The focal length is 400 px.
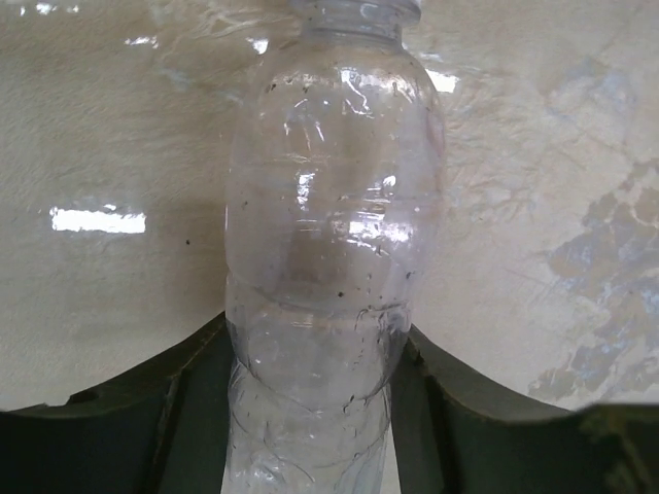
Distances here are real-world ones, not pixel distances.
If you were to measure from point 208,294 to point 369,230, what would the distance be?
0.075m

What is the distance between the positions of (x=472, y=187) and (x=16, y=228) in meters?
0.166

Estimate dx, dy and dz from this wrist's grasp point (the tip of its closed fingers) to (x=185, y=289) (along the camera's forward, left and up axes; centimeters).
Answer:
(0.3, 4.9, 1.0)

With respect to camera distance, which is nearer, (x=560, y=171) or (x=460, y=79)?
(x=460, y=79)

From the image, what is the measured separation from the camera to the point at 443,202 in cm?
16.7

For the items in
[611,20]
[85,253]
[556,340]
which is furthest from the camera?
[556,340]

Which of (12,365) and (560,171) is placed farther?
(560,171)

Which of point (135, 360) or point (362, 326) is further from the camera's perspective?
point (135, 360)

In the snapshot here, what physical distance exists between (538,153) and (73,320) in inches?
7.69

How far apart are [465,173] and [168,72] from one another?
11.6 centimetres

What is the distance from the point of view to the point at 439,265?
7.07 inches

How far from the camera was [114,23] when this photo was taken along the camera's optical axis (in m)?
0.114

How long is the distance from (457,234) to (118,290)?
0.450 feet

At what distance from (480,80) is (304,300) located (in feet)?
0.353

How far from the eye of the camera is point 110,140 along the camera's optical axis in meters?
0.125

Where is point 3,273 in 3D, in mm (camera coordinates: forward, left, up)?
(132, 110, -8)

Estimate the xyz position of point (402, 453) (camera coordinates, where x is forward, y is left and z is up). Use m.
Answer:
(0.108, -0.018, -0.055)

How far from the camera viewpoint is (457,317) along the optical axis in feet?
0.639

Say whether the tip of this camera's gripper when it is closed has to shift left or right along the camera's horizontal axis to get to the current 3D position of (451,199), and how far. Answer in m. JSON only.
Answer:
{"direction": "right", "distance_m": 0.056}

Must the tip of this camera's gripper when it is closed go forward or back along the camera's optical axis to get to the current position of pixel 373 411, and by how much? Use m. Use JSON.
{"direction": "back", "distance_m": 0.024}

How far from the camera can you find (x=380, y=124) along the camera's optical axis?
0.113 meters

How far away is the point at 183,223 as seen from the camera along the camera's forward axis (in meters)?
0.142

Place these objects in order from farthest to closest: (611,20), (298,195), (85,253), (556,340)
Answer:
(556,340)
(611,20)
(85,253)
(298,195)

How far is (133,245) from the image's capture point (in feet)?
0.457

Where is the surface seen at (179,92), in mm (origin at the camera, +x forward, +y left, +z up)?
(125, 49, 50)

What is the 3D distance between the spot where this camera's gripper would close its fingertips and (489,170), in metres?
0.095

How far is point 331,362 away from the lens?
11.7 centimetres
